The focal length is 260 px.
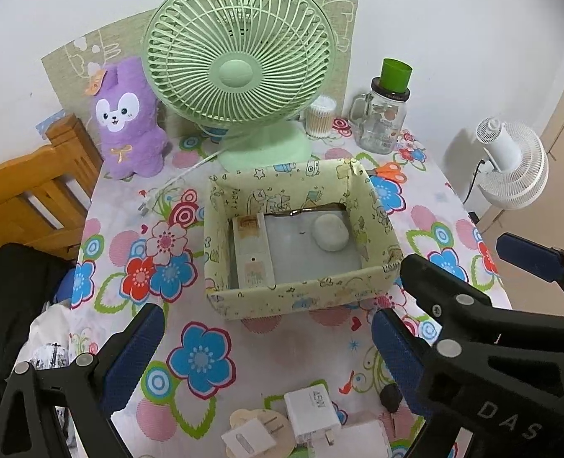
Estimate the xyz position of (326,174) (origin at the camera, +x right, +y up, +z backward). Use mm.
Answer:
(58, 70, -323)

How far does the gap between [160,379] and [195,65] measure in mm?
361

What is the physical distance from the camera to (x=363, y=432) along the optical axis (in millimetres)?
199

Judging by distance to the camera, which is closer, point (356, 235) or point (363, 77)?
point (356, 235)

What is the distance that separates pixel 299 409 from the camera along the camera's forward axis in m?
0.216

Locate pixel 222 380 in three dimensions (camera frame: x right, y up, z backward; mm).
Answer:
(-67, -178, -258)

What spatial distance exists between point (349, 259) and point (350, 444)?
0.771ft

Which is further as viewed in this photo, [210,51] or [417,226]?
[417,226]

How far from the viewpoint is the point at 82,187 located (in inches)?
18.10

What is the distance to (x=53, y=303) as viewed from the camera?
535 millimetres

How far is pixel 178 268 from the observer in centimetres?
33.5

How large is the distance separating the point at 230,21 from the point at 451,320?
268mm

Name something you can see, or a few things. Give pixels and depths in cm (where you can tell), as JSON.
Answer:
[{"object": "long white remote", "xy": [253, 251], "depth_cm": 32.1}, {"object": "small white plug adapter", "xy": [249, 439], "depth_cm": 19.5}, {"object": "flat white block", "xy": [352, 448]}, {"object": "rounded white case", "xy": [331, 232], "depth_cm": 34.1}, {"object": "white charger", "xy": [312, 410], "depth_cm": 21.1}, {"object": "yellow fabric box", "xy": [302, 234], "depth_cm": 36.1}]

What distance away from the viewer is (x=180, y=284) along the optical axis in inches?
12.68

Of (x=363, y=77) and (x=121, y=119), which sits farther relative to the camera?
(x=363, y=77)

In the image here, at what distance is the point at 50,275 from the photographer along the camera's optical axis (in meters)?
0.567

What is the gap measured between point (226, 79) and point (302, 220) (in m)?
0.220

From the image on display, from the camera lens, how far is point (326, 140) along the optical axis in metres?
0.493
